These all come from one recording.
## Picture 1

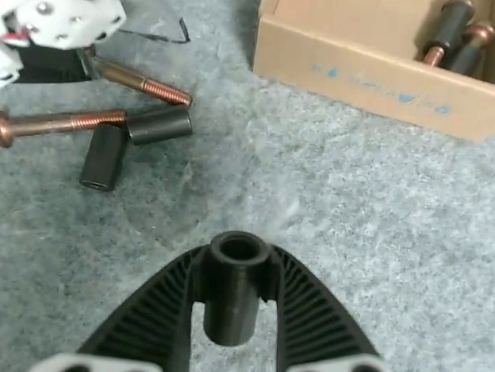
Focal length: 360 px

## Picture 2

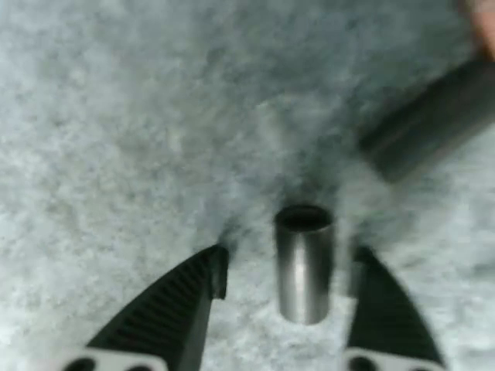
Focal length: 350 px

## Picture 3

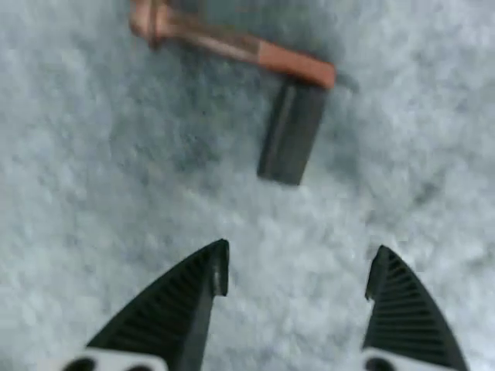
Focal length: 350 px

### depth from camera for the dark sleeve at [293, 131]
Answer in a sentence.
That's 12.7 centimetres.

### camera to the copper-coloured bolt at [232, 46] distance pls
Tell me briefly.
Looks like 12.4 centimetres.

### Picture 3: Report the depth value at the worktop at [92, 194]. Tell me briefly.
Looks like 14.6 centimetres.

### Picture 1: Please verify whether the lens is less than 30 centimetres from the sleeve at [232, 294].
yes

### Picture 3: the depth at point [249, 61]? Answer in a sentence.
Point [249, 61] sits about 12.6 centimetres away.

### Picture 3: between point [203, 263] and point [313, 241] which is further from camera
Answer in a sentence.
My answer is point [313, 241].

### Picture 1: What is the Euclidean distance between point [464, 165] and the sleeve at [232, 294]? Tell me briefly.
Roughly 18.4 centimetres in a straight line.

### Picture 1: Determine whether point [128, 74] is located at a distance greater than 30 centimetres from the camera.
no

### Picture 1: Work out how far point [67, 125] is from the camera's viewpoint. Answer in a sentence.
Point [67, 125] sits about 20.5 centimetres away.

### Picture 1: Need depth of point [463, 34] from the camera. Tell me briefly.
About 23.1 centimetres.

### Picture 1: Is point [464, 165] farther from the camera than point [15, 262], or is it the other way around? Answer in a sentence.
It's point [464, 165].

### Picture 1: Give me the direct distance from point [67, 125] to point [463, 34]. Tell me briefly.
Somewhere around 25.2 centimetres.

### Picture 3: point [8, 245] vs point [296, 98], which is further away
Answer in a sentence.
It's point [8, 245].

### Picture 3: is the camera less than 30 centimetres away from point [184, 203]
yes

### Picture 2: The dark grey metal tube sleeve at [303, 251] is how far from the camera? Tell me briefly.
Roughly 10.8 centimetres from the viewpoint.

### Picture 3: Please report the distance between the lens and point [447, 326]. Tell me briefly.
Estimated at 8.6 centimetres.

